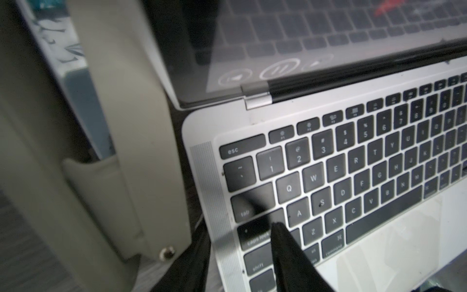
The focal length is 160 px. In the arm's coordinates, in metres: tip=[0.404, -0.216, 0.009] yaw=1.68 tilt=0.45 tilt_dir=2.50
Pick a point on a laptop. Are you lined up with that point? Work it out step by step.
Laptop: at (321, 89)
Where the gripper would land: (238, 232)
Offset right in the image ≈ 0.053 m
Offset up in the image ≈ 0.078 m
Image right, in the arm's axes = (cos(yaw), sin(yaw)) = (cos(1.68), sin(1.68)) = (-0.109, 0.994)
Image up, in the arm's axes = (-sin(yaw), cos(yaw)) = (-0.994, -0.109)
Move = offset right · image right + offset up · image up = 0.053 · (-0.109, 0.994) + 0.078 · (-0.994, -0.109) = (-0.083, 0.044) m
Target = tip + move = (0.404, -0.216) + (-0.083, 0.044) = (0.321, -0.172) m
Distance to move = √((-0.083)² + 0.044²) = 0.094 m
Lined up (within 0.02 m)? 0.094 ≥ 0.02, so no
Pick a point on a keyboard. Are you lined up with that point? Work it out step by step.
Keyboard: at (368, 158)
Where the gripper would land: (238, 232)
Offset right in the image ≈ 0.096 m
Offset up in the image ≈ 0.034 m
Image right, in the arm's axes = (cos(yaw), sin(yaw)) = (cos(1.68), sin(1.68)) = (-0.109, 0.994)
Image up, in the arm's axes = (-sin(yaw), cos(yaw)) = (-0.994, -0.109)
Move = offset right · image right + offset up · image up = 0.096 · (-0.109, 0.994) + 0.034 · (-0.994, -0.109) = (-0.044, 0.092) m
Target = tip + move = (0.404, -0.216) + (-0.044, 0.092) = (0.360, -0.124) m
Distance to move = √((-0.044)² + 0.092²) = 0.102 m
Lined up (within 0.02 m)? 0.102 ≥ 0.02, so no
